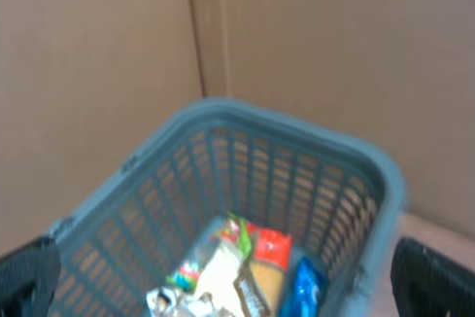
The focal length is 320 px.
Relative to my fingers, the blue packet is on my right.
Looking down the gripper's axis, the fingertips are behind the blue packet by 9.9 in.
In the wrist camera image, the vertical offset of the blue packet from the gripper's pointing line is 12.8 in down.
